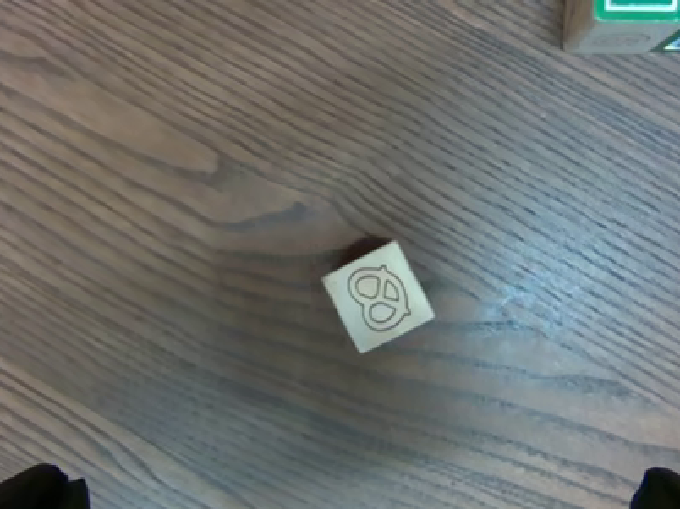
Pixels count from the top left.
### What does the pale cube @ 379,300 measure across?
Around 1.1 in across.

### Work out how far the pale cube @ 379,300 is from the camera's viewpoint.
Roughly 7.4 in from the viewpoint.

